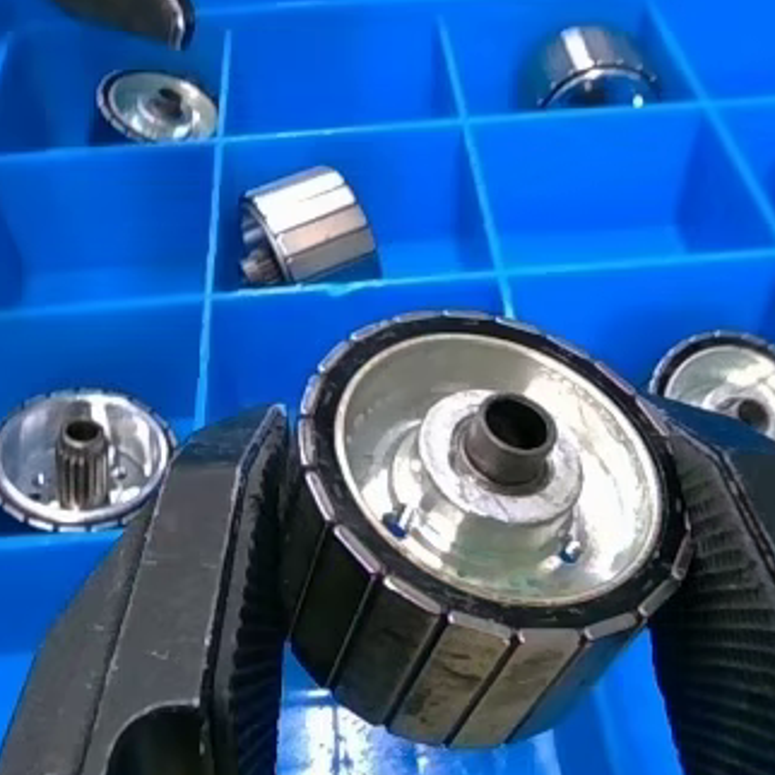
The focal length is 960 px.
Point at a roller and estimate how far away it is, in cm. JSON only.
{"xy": [484, 518], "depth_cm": 7.6}
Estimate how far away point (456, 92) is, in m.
0.21
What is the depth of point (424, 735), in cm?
8.3
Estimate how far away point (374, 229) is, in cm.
21.7
